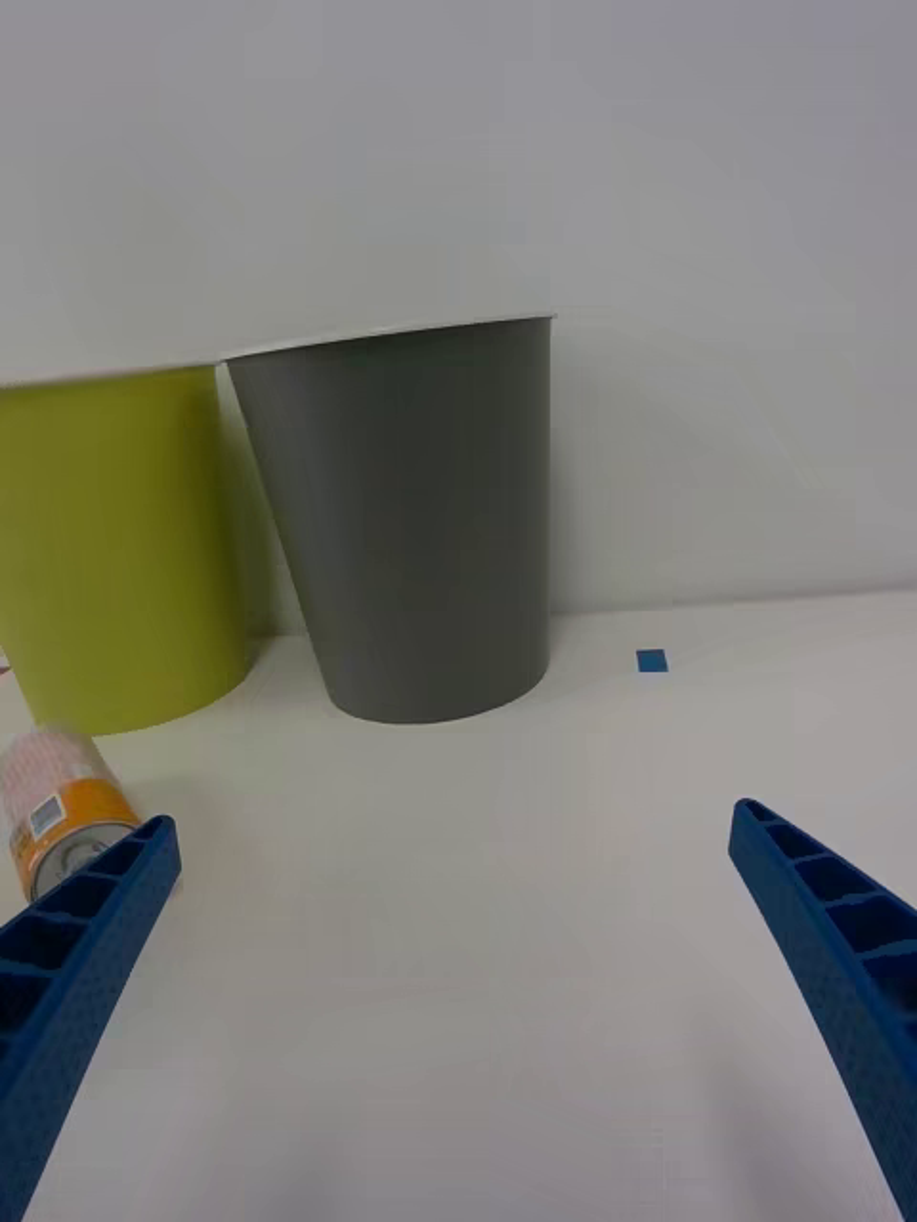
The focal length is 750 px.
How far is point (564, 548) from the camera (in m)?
0.601
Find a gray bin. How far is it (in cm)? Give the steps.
Position in the image: (411, 510)
Opposite edges: (388, 336), (443, 718)
Span in pixels = sqrt((443 - 388)^2 + (718 - 336)^2) = 386 px
True span ≈ 22.3 cm
Distance = focal length * true span / span in pixels = 750 * 22.3 / 386 = 43.3 cm
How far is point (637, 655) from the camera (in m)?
0.523
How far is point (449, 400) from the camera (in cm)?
38.8
